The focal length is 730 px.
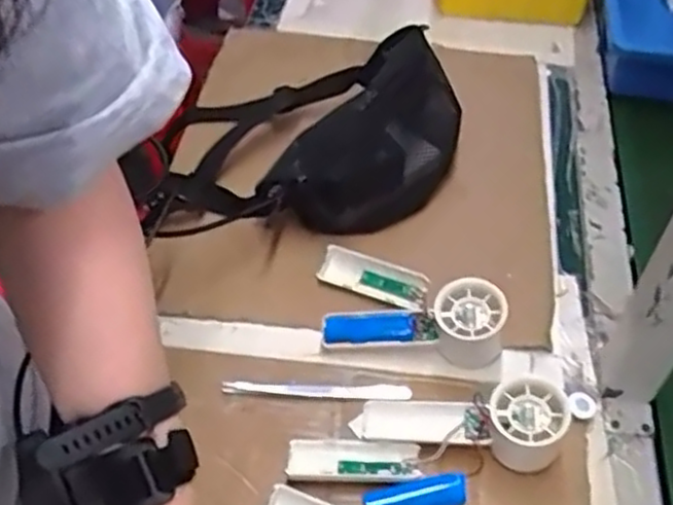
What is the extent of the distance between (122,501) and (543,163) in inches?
22.21

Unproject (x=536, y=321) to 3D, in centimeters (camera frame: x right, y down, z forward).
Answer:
(17.6, 6.1, 62.3)

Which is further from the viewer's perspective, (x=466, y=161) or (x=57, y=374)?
(x=466, y=161)

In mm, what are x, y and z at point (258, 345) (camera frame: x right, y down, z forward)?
(-63, 77, 609)

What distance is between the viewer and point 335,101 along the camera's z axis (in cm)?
78.6

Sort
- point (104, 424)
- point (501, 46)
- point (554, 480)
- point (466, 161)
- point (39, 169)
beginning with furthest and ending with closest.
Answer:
1. point (501, 46)
2. point (466, 161)
3. point (554, 480)
4. point (104, 424)
5. point (39, 169)

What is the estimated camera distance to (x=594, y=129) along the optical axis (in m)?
0.809

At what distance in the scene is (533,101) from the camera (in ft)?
2.736

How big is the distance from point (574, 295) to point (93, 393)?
0.437 metres

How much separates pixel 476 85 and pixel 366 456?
1.650ft

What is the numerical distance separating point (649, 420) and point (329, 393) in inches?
10.19

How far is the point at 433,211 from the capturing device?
0.764 meters

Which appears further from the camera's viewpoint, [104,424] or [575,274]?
[575,274]

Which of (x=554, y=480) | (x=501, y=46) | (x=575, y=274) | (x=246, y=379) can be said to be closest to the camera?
(x=554, y=480)

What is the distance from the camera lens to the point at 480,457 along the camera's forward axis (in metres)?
0.519

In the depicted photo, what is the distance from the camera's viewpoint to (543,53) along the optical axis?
2.926 ft

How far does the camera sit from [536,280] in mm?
659

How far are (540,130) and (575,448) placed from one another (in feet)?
1.266

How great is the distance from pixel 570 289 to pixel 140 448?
0.424 metres

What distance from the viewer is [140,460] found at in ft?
1.208

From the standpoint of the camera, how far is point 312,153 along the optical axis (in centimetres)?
66.5

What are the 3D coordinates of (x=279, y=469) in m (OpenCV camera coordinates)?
(-0.042, 0.162, 0.537)

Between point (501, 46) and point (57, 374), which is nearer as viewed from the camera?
point (57, 374)
